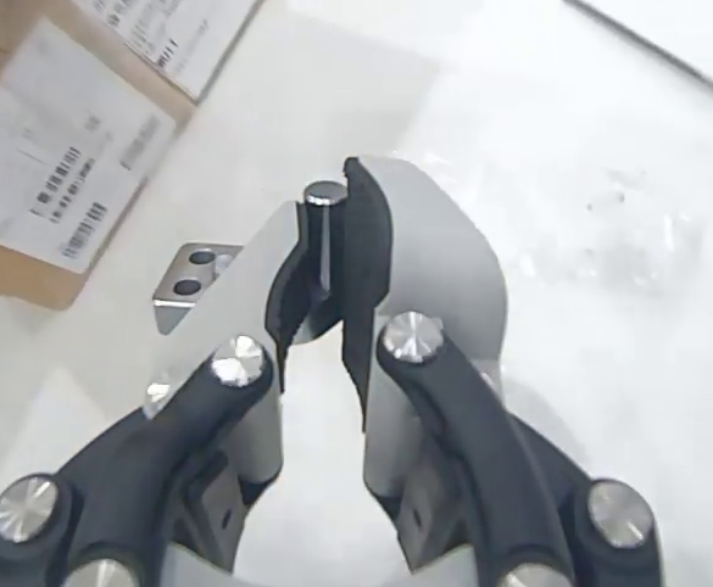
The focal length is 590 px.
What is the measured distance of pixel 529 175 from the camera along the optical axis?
23.6 centimetres

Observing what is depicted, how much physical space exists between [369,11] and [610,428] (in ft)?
0.75

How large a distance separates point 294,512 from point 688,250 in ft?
0.59

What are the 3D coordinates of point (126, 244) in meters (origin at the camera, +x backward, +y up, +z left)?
(-0.317, 0.026, 0.130)

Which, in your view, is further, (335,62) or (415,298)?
(335,62)

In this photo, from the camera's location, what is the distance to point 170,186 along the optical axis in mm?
316

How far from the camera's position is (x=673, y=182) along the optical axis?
0.698 feet

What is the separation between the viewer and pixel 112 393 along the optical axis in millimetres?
292

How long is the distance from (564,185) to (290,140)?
13.8cm

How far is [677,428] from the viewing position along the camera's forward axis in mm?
195

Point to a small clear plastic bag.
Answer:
(616,219)

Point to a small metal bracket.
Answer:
[190,283]

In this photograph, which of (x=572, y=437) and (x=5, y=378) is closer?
(x=572, y=437)

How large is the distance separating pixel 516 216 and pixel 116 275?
0.21 m

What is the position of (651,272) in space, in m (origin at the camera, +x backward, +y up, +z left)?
(-0.209, 0.007, -0.105)

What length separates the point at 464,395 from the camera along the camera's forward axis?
0.08 m

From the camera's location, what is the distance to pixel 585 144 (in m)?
0.23

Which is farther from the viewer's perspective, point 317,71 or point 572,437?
point 317,71

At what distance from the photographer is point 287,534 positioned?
0.24m
